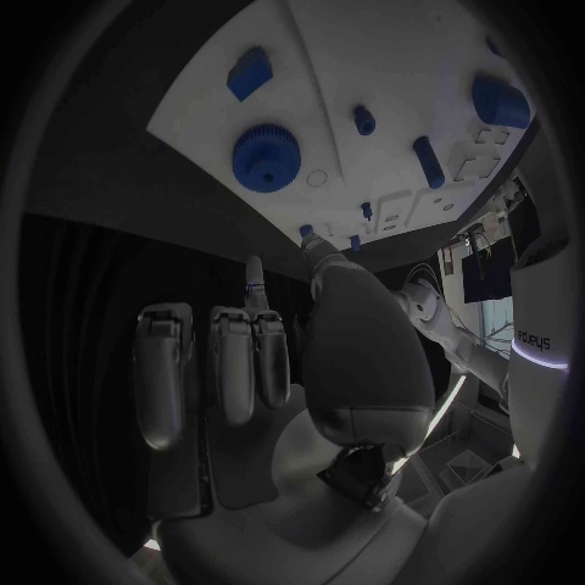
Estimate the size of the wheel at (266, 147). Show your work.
True span ≈ 5.2 cm
Opposite edges: (266, 123), (266, 193)
Span in pixels = 193 − 123 = 70 px
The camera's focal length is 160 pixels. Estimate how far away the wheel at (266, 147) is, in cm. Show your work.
Distance from the camera = focal length × true span ÷ span in pixels = 160 × 5.2 ÷ 70 = 11.9 cm
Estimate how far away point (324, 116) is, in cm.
9.7
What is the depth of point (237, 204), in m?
0.190
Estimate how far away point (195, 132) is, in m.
0.090
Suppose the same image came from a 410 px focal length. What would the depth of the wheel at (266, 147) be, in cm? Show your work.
Distance from the camera = focal length × true span ÷ span in pixels = 410 × 5.2 ÷ 70 = 30.5 cm
